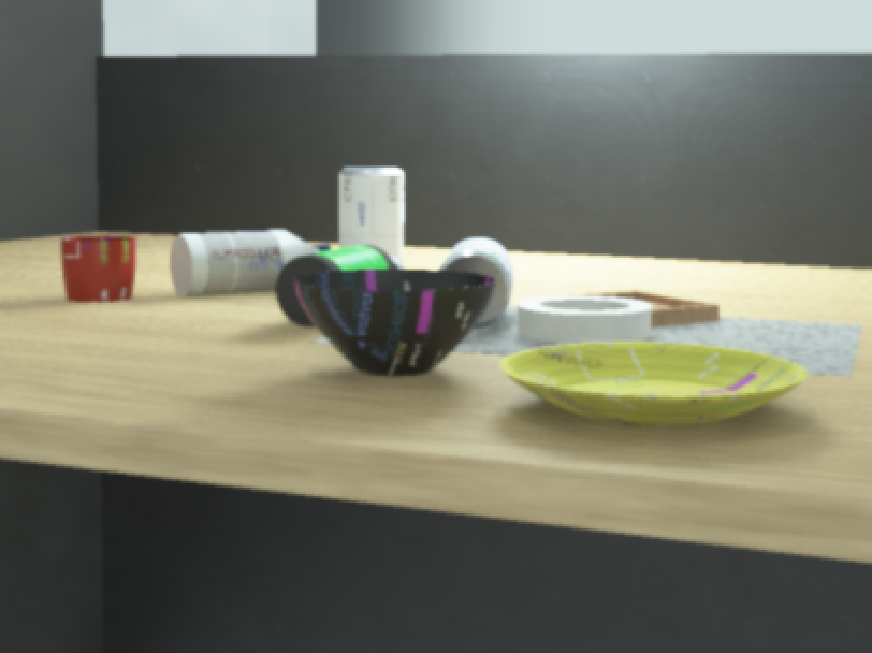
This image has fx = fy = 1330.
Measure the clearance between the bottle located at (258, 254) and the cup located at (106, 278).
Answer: Around 1.5 inches
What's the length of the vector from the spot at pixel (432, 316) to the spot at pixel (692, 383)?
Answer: Around 6.8 inches
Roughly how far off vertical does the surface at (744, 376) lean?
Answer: Around 60°
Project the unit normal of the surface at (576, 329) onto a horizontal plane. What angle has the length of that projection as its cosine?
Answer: Around 0°
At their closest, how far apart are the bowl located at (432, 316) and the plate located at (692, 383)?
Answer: Around 2.0 inches
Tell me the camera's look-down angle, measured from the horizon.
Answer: Around 9°
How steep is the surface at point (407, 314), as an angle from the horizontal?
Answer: Around 64°
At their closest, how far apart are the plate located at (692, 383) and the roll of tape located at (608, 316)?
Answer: Around 5.5 inches
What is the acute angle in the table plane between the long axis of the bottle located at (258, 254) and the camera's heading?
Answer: Around 59°
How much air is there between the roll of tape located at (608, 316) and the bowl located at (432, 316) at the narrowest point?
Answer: Around 4.0 inches
